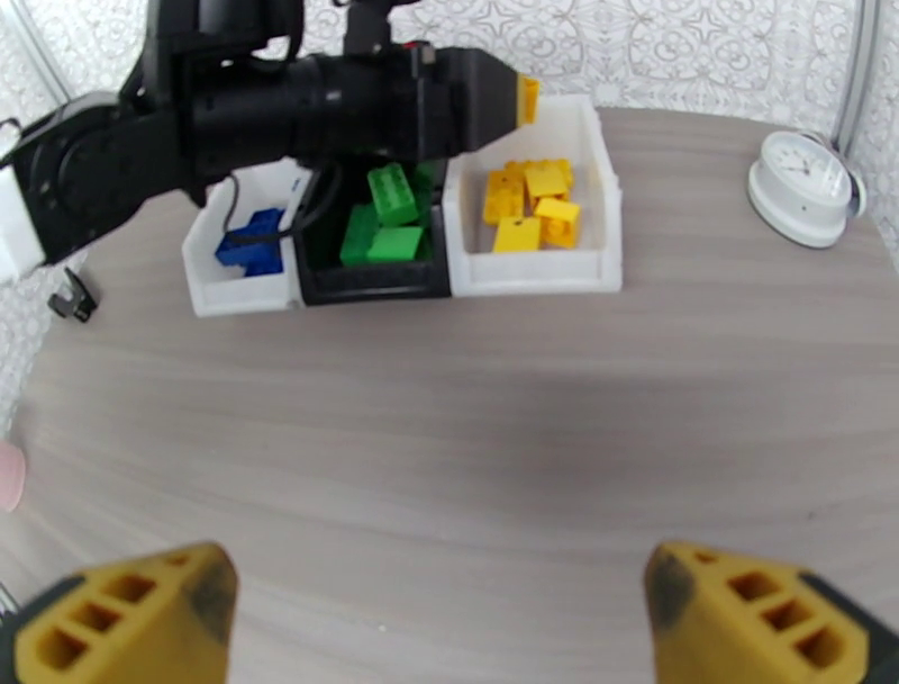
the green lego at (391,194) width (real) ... 32 mm
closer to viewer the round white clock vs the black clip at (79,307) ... the round white clock
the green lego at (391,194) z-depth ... 378 mm
